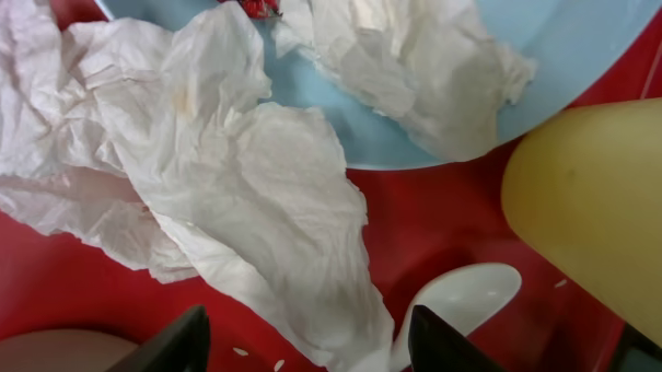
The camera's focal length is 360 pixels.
Since the round light-blue plate at pixel (576, 34) won't move, the white tissue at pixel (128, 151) must go to the right in the image to meet it.
In image terms, the vertical direction the white tissue must move to reach the round light-blue plate at pixel (576, 34) is up.
